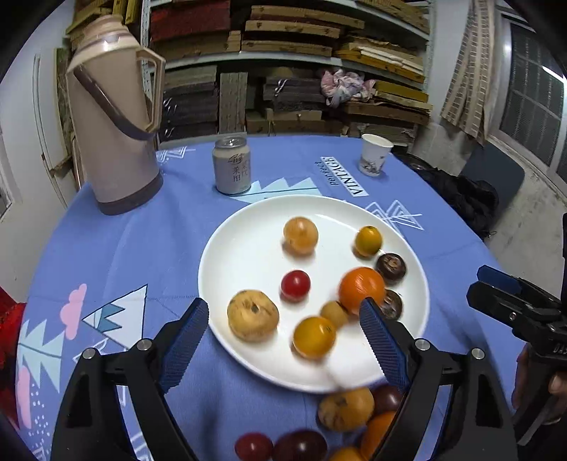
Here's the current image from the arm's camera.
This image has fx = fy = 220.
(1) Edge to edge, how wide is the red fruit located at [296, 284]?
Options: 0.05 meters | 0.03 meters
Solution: 0.03 meters
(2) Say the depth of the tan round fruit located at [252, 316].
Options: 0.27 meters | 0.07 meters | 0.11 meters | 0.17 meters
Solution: 0.17 meters
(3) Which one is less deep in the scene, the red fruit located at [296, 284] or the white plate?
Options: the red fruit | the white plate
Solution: the red fruit
